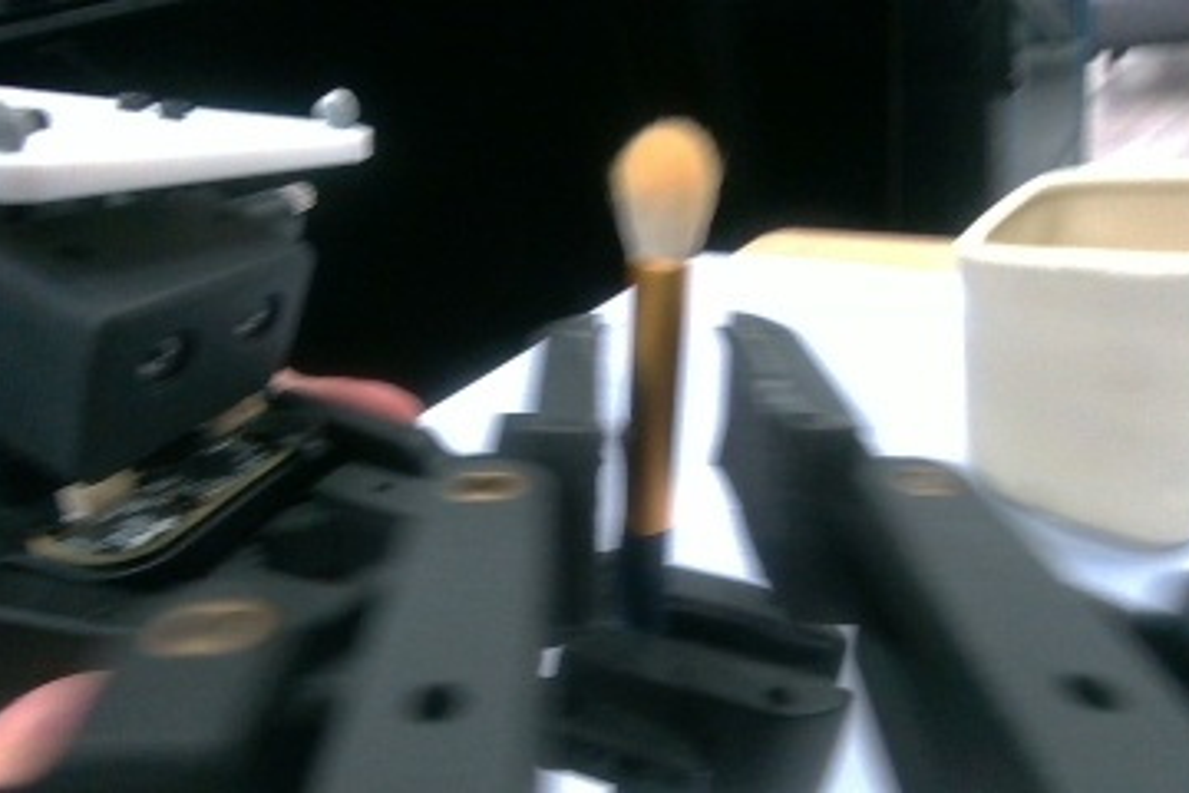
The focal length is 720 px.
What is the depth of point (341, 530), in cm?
12.8
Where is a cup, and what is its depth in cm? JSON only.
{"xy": [1065, 305], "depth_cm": 21.6}
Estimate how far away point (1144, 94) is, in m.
2.758
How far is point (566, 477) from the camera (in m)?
0.079
